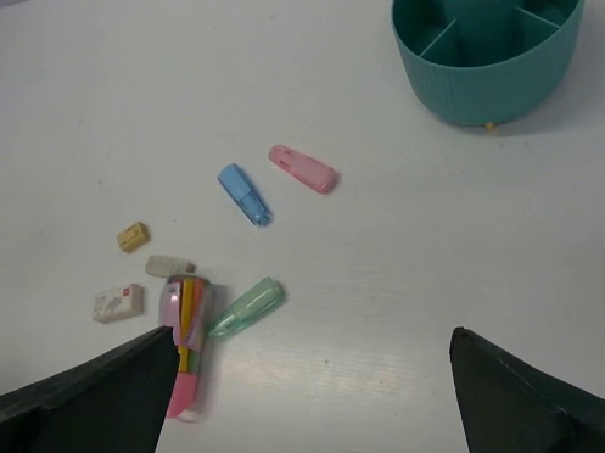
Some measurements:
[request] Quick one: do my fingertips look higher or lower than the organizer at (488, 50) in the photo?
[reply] Lower
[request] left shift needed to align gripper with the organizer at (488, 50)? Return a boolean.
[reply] False
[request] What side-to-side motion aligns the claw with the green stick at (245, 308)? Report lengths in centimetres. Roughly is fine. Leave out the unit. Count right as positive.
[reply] -8
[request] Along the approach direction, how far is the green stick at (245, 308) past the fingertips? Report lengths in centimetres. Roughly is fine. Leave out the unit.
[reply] 19
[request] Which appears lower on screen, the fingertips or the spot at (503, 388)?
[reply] The spot at (503, 388)
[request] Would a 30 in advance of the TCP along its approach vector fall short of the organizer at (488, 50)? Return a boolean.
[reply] False
